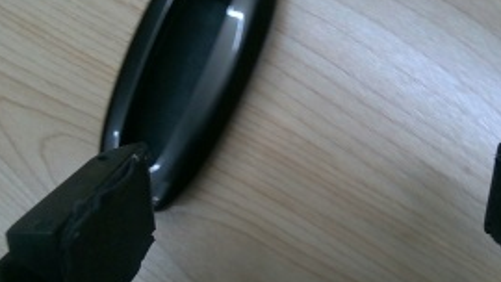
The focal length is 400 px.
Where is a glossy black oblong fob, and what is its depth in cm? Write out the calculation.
Location: (195, 49)
Opposite edges: (138, 27), (247, 77)
Apparent size = sqrt((247 - 138)**2 + (77 - 27)**2) = 120 px
Actual size ~ 3.7 cm
Distance = focal length * actual size / apparent size = 400 * 3.7 / 120 = 12.3 cm
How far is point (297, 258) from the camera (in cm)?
12.8
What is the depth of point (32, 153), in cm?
14.4
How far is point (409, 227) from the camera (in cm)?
12.4
